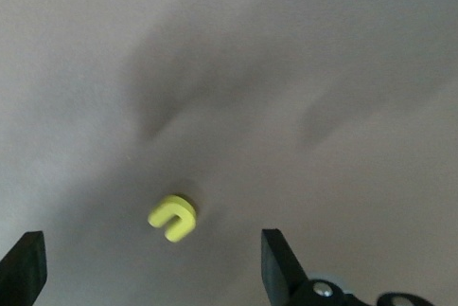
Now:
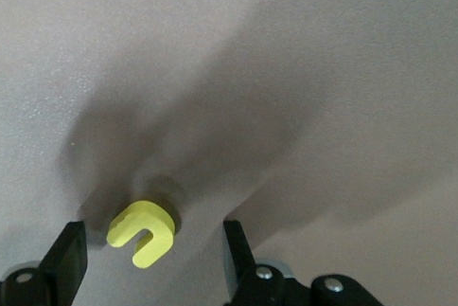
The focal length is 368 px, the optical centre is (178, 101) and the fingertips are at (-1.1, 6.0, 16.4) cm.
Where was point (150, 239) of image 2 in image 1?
[179, 221]
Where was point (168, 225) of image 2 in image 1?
[192, 213]
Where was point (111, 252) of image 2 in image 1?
[149, 230]
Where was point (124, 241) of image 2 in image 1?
[159, 222]
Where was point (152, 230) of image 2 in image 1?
[180, 216]
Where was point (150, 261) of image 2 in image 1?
[179, 237]
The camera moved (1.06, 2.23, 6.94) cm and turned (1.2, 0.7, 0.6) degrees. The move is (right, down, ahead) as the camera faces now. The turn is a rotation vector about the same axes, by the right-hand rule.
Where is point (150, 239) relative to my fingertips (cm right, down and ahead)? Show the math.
Match in image 1: (179, 221)
Lens distortion: small
With the camera's turn undone = (179, 221) rotated by (-1.2, -0.7, -0.6) degrees = (176, 230)
Shift in x = 176 − 150 = 26 px
Pixels from centre = 176 − 178 = -2 px
Depth = (focal length × move right − pixels from centre × move ahead) ÷ shift = (368 × 1.06 − (-2) × 6.94) ÷ 26 = (390.08 − (-13.88)) ÷ 26 = 403.96 ÷ 26 = 15.5 cm
Right of the camera = (x − centre x) × depth ÷ focal length = (150 − 178) × 15.5 ÷ 368 = -1.2 cm
Down from the camera = (y − centre y) × depth ÷ focal length = (239 − 101) × 15.5 ÷ 368 = 5.8 cm
From the fingertips = (right, down, depth) − fingertips = (-1.2, 5.8, 15.5) − (-1.1, 6.0, 16.4) = (-0.1, -0.2, -0.9) cm
Between the fingers? yes
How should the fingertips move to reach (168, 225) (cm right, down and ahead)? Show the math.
Match in image 1: (192, 213)
Lens distortion: small
With the camera's turn undone = (192, 213) rotated by (-1.2, -0.7, -0.6) degrees = (189, 221)
Shift in x = 189 − 168 = 21 px
Pixels from centre = 189 − 178 = 11 px
Depth = (focal length × move right − pixels from centre × move ahead) ÷ shift = (368 × 1.06 − 11 × 6.94) ÷ 21 = (390.08 − 76.34) ÷ 21 = 313.74 ÷ 21 = 14.9 cm
Right of the camera = (x − centre x) × depth ÷ focal length = (168 − 178) × 14.9 ÷ 368 = -0.4 cm
Down from the camera = (y − centre y) × depth ÷ focal length = (225 − 101) × 14.9 ÷ 368 = 5.0 cm
From the fingertips = (right, down, depth) − fingertips = (-0.4, 5.0, 14.9) − (-1.1, 6.0, 16.4) = (0.7, -1.0, -1.5) cm
Between the fingers? maybe
